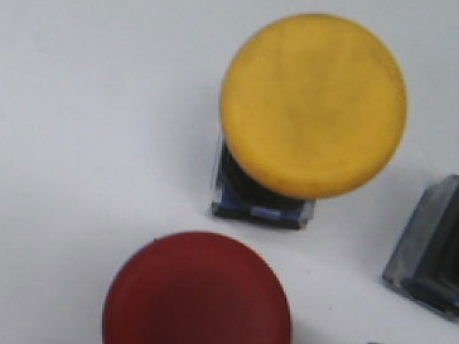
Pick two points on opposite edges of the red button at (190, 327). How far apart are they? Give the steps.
Real size ≈ 3.8 cm
Endpoints: (104, 327), (290, 327)
Size in the image = 290 - 104 = 186 px
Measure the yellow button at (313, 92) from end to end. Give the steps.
Real size ≈ 3.8 cm
Endpoints: (313, 14), (313, 198)
Size in the image = 198 - 14 = 184 px
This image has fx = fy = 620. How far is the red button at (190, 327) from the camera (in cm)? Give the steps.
Depth = focal length × real size / size in the image = 620 × 3.8 / 186 = 12.7 cm
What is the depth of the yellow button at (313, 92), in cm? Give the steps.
Depth = focal length × real size / size in the image = 620 × 3.8 / 184 = 12.8 cm
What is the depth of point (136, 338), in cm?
12.3
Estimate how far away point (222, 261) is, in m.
0.124
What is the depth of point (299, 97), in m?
0.127
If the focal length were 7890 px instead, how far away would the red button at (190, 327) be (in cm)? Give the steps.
Depth = focal length × real size / size in the image = 7890 × 3.8 / 186 = 161.2 cm
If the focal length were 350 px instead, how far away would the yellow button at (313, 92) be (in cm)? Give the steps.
Depth = focal length × real size / size in the image = 350 × 3.8 / 184 = 7.2 cm
